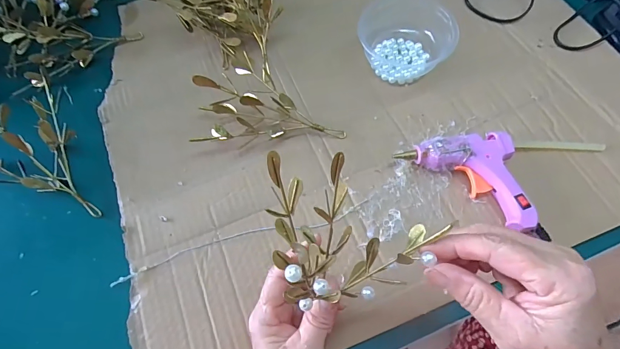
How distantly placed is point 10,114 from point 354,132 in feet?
1.166

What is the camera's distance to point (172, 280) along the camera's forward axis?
336 mm

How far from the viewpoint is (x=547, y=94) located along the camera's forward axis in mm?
431

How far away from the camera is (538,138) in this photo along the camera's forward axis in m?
0.408

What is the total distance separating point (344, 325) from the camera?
32.2 centimetres

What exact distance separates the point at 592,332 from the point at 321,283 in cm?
14.4

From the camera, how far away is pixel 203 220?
0.359m

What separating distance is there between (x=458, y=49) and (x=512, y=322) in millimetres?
367

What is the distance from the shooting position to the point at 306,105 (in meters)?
0.427

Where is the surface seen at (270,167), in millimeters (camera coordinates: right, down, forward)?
(-26, -5, 231)

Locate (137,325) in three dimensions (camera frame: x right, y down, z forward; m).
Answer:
(-0.158, 0.138, 0.320)

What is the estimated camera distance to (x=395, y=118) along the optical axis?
41.7 centimetres

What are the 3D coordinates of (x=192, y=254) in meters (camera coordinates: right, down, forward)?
(-0.117, 0.079, 0.347)

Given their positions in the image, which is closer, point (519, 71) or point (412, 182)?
point (412, 182)

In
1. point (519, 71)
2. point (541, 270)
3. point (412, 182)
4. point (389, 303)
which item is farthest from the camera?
point (519, 71)

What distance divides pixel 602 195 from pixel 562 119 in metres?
0.093

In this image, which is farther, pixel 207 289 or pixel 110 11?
pixel 110 11

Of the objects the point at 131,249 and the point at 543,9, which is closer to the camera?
the point at 131,249

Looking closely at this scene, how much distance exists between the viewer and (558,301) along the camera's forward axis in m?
0.186

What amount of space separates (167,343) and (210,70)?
1.025ft

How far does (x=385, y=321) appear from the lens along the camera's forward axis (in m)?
0.328

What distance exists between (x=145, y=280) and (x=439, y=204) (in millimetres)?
301

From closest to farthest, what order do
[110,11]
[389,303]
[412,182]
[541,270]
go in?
[541,270] → [389,303] → [412,182] → [110,11]
